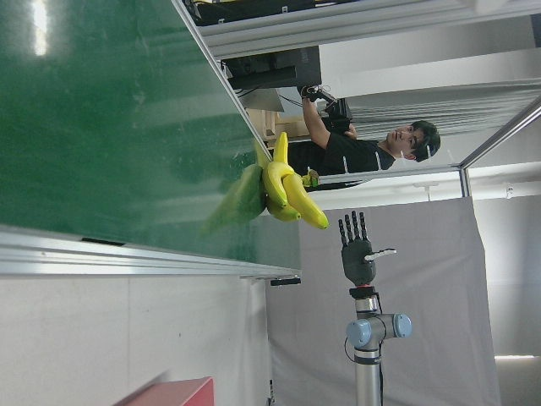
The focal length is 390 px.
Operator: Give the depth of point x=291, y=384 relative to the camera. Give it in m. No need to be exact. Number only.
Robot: 1.7
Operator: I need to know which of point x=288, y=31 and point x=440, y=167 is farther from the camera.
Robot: point x=440, y=167
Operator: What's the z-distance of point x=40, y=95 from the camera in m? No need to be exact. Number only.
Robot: 0.2
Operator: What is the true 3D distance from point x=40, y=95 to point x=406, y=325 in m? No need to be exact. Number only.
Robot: 1.3
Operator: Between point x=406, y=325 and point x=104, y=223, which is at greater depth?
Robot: point x=406, y=325
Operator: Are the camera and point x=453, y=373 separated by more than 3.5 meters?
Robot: No.
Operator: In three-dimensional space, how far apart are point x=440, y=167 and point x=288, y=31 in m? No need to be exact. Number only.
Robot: 1.3
